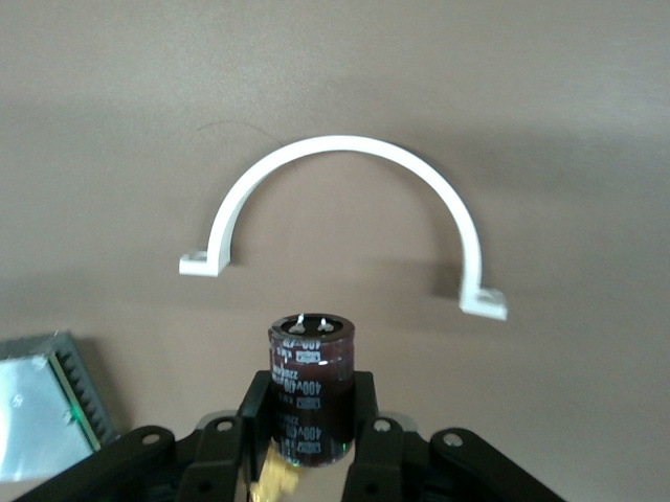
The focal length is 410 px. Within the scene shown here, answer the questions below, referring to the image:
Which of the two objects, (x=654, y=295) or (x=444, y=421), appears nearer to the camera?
(x=654, y=295)

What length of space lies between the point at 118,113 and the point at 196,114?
49 millimetres

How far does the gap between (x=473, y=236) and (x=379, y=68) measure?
106 mm

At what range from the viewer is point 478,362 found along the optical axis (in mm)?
276

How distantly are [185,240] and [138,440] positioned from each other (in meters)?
0.178

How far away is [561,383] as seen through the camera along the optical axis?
0.901 feet

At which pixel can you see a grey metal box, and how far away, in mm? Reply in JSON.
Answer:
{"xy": [42, 403], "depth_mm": 275}

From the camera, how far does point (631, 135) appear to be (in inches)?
8.73

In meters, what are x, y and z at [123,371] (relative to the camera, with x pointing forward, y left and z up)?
(0.309, 0.165, -0.089)

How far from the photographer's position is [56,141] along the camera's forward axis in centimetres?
25.5

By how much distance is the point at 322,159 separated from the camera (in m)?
0.243

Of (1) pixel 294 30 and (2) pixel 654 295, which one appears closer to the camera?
(1) pixel 294 30

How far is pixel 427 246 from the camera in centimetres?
25.3

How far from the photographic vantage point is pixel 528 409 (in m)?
0.284

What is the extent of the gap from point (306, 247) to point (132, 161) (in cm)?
12.2

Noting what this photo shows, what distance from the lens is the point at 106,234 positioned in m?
0.273

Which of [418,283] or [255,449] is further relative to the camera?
[418,283]

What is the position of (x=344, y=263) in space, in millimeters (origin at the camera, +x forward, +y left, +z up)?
(262, -4, -5)
